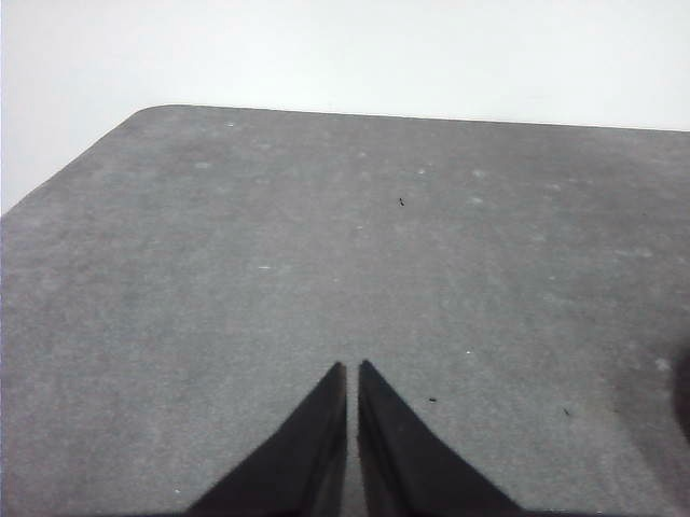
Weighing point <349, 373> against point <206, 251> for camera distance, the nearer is point <349, 373>.
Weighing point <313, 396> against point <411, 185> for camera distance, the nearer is point <313, 396>.
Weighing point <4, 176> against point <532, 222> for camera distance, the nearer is point <532, 222>.
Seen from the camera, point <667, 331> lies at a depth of 33.1 cm.
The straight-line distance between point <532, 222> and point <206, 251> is 29.2 cm.
